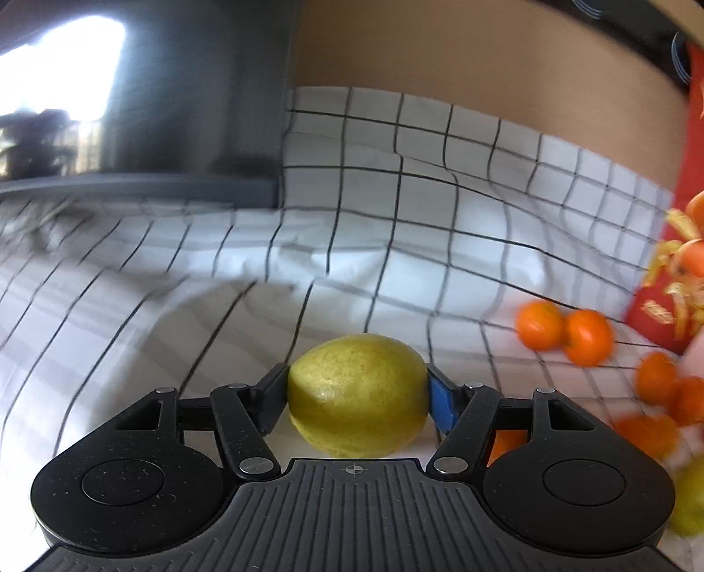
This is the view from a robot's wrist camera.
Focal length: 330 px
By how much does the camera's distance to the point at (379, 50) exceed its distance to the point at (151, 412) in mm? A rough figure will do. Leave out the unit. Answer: 167
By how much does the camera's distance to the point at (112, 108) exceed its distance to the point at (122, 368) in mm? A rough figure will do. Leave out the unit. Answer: 37
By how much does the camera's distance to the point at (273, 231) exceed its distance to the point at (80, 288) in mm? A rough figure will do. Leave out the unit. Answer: 108
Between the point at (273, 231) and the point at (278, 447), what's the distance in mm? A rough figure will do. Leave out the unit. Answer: 166
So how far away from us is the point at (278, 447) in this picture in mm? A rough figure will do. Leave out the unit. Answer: 140
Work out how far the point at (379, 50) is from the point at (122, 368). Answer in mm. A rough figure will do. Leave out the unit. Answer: 308
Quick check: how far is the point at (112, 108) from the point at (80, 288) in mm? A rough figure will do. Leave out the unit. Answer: 124
